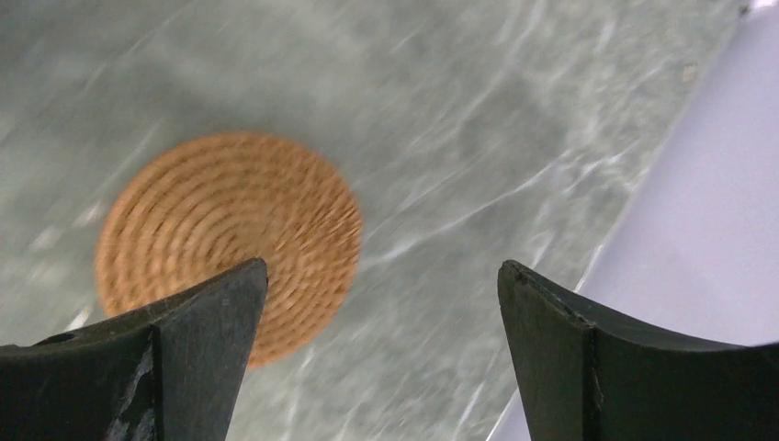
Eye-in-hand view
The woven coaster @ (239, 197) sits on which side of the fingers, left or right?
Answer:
left
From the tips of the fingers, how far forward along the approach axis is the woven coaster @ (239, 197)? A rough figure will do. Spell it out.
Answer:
two centimetres
